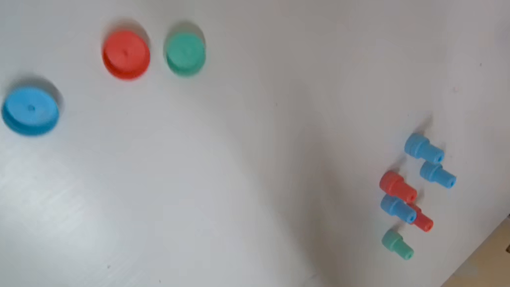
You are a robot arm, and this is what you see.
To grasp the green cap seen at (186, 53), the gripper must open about 2.6 cm.
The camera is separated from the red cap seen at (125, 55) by 19.6 cm.
